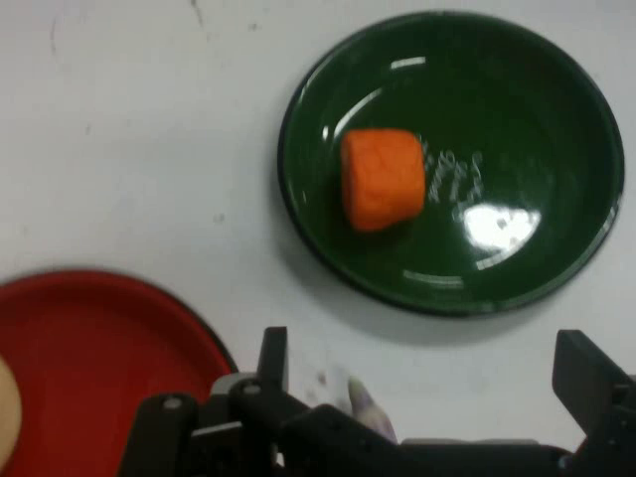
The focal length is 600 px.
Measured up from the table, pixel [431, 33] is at 21 mm.
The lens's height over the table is 384 mm.
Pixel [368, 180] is 56 mm above the table.
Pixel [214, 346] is 33 mm above the table.
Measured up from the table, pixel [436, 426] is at 0 mm.
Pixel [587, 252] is 24 mm above the table.
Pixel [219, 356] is 33 mm above the table.
